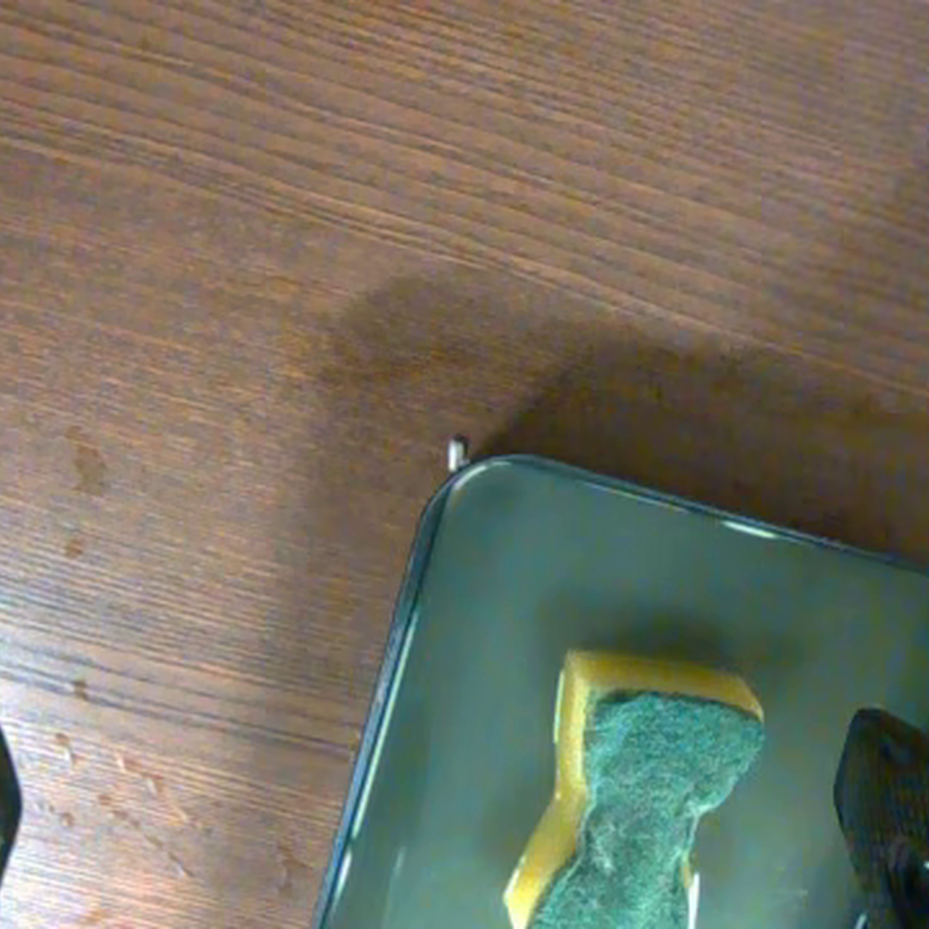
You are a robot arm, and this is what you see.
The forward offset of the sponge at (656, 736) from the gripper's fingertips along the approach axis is 11.0 centimeters.
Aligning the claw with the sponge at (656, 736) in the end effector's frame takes 6.5 centimeters to the right and 10.2 centimeters down.
